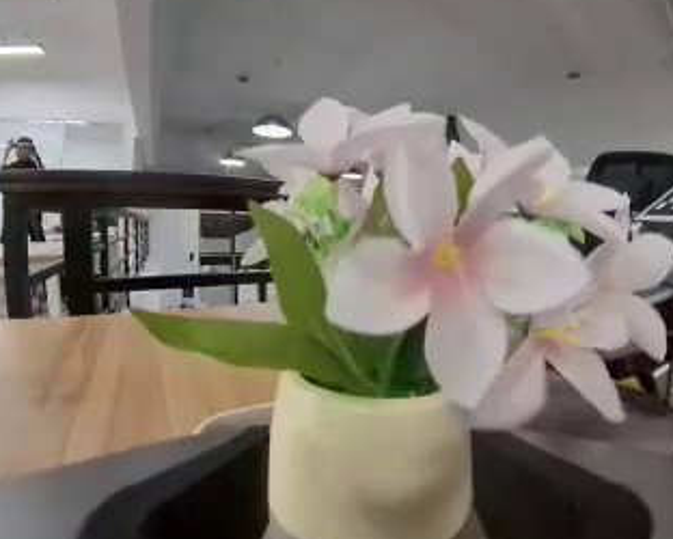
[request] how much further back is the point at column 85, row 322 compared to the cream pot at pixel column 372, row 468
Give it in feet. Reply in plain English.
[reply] It's 1.2ft farther away.
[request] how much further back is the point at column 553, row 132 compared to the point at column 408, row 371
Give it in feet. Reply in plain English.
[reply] It's 14.7ft farther away.
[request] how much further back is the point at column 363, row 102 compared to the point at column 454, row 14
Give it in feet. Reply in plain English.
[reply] It's 7.9ft farther away.
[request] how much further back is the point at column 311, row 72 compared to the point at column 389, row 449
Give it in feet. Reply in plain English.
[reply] It's 14.2ft farther away.
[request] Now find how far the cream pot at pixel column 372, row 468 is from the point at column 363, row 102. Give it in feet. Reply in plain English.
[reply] Just about 20.0ft.
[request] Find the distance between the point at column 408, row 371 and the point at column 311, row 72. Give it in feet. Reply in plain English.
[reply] Approximately 17.2ft.
